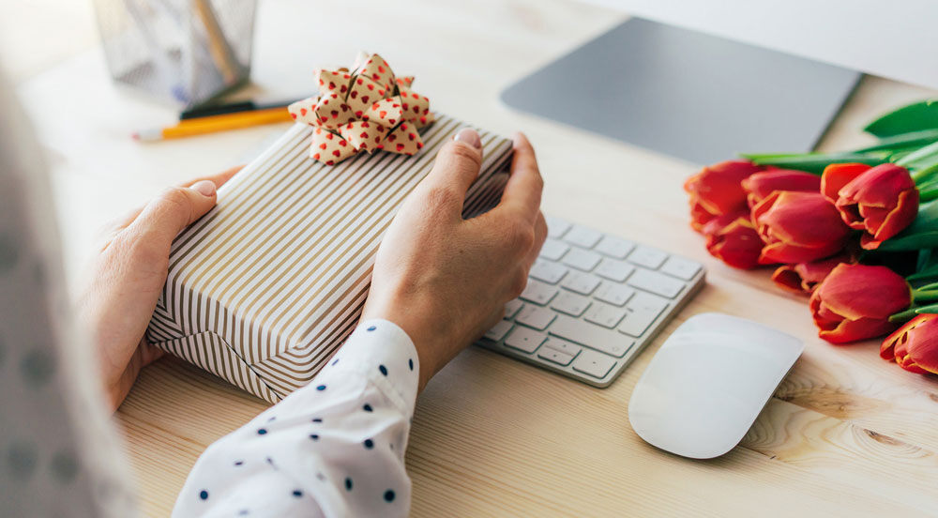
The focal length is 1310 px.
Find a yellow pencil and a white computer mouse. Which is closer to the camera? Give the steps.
Yellow pencil: at (216, 125), depth: about 92.3 cm
White computer mouse: at (709, 385), depth: about 67.8 cm
Compare the depths: 67.8 < 92.3
Closer to the camera: white computer mouse
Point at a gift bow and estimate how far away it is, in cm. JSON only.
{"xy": [362, 111], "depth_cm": 74.4}
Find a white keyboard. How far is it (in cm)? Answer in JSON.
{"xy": [592, 303], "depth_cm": 75.2}
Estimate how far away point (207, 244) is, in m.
0.68
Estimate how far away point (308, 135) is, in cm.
74.7
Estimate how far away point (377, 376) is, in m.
0.61
